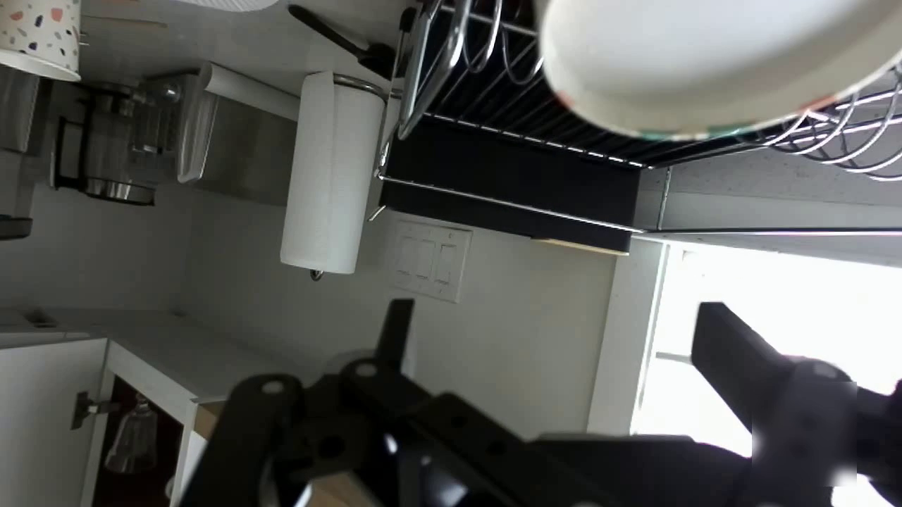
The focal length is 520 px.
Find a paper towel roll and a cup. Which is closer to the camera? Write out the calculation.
Paper towel roll: pixel (331, 177), depth: about 76.3 cm
Cup: pixel (39, 36), depth: about 52.5 cm
Depths: 52.5 < 76.3
Answer: cup
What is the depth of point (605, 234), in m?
0.596
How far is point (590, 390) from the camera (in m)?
0.685
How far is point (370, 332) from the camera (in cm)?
94.6
